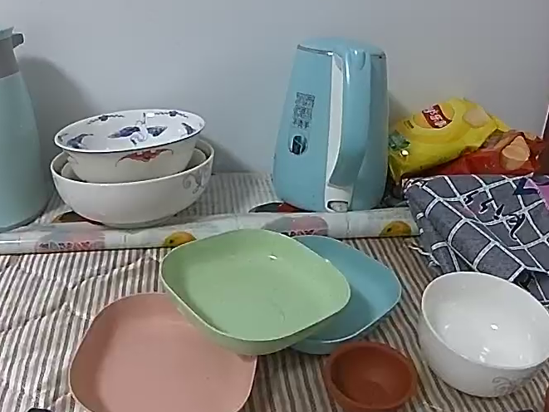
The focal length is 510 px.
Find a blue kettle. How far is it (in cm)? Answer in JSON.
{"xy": [332, 123], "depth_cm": 54.8}
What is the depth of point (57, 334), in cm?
42.9
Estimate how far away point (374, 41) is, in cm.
65.3
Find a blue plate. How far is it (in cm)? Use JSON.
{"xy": [365, 289], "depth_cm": 49.4}
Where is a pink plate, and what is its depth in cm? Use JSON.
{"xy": [159, 364], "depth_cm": 40.3}
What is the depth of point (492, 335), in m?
0.435
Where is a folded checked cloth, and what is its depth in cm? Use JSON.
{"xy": [523, 223], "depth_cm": 55.9}
